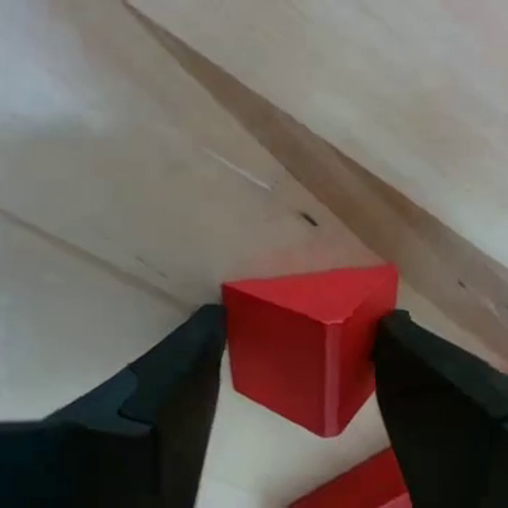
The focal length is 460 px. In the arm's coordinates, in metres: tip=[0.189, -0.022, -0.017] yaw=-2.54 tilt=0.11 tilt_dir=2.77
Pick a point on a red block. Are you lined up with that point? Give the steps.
Red block: at (312, 346)
Where the gripper would land: (304, 331)
Error right in the picture ≈ -0.002 m
Error up in the picture ≈ 0.011 m (measured in the arm's xy plane; from this camera angle, the point appears below the landing spot)
Picture right, in the arm's axes = (cos(yaw), sin(yaw)) = (cos(-2.54), sin(-2.54)) = (-0.824, -0.566)
Picture up, in the arm's axes = (-sin(yaw), cos(yaw)) = (0.566, -0.824)
Move = error right * picture right + error up * picture up = -0.002 * (-0.824, -0.566) + 0.011 * (0.566, -0.824) = (0.008, -0.008) m
Goal = tip + move = (0.189, -0.022) + (0.008, -0.008) = (0.197, -0.030) m
Length of the move = sqrt(0.008^2 + (-0.008)^2) = 0.011 m
Lined up (within 0.02 m)? 0.011 < 0.02, so yes
